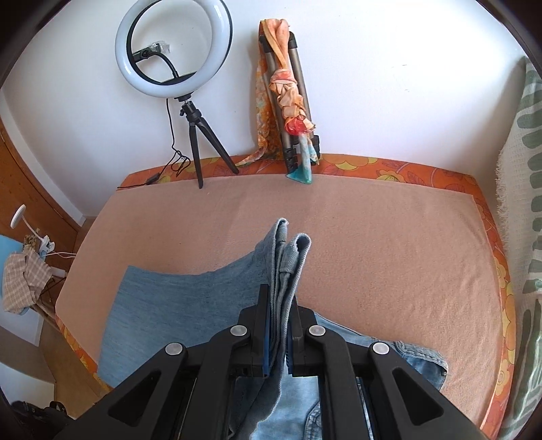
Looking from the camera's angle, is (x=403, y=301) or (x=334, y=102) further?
(x=334, y=102)

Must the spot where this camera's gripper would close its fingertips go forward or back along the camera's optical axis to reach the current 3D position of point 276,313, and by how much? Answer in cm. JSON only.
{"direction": "back", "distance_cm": 3.4}

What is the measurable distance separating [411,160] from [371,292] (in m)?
0.34

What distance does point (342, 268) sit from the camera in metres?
0.29

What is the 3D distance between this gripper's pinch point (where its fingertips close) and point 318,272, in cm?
18.0

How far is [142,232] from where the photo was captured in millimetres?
435

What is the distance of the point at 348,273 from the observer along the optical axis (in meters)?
0.28

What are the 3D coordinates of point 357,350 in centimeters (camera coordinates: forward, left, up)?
(6.7, -3.3, -4.5)

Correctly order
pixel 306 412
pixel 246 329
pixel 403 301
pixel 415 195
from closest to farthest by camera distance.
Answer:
pixel 246 329 < pixel 306 412 < pixel 403 301 < pixel 415 195

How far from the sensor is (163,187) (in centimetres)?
51.7

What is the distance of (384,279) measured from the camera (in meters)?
0.27

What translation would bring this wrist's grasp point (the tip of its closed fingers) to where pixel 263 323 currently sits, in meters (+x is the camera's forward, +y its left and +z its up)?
(-0.050, 0.005, 0.001)

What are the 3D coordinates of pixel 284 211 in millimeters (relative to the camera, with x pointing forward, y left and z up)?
(371, -21, 40)

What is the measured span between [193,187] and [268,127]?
0.23m

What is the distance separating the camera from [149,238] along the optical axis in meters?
0.41

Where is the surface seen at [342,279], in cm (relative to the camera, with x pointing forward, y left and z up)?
(28.2, -10.0, -6.4)

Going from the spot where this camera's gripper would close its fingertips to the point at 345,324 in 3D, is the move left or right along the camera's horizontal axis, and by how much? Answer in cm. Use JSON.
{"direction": "right", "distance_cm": 9.4}

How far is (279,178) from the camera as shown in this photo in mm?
423

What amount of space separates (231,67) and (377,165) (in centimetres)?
37.4

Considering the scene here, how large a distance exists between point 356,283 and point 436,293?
0.441ft

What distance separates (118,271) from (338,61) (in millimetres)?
635

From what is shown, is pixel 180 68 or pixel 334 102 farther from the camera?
pixel 334 102

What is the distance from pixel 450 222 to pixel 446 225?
15 mm

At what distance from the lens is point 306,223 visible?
347 mm

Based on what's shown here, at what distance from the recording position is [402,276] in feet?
0.86

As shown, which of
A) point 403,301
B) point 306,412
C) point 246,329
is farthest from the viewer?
point 403,301

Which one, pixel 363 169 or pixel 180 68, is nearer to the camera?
pixel 180 68
